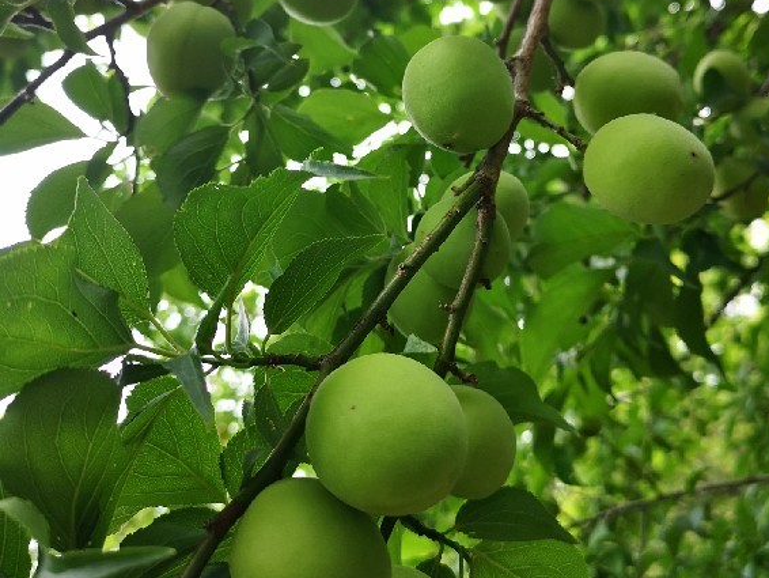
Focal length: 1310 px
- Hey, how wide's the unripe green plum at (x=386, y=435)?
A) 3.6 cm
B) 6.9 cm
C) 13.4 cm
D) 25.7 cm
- A)
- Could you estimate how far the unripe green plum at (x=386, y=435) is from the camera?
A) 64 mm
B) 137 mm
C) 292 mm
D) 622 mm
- C)
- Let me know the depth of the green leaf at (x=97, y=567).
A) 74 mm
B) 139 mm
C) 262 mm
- C)
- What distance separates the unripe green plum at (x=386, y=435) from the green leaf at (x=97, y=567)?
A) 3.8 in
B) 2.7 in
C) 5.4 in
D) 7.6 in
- B)
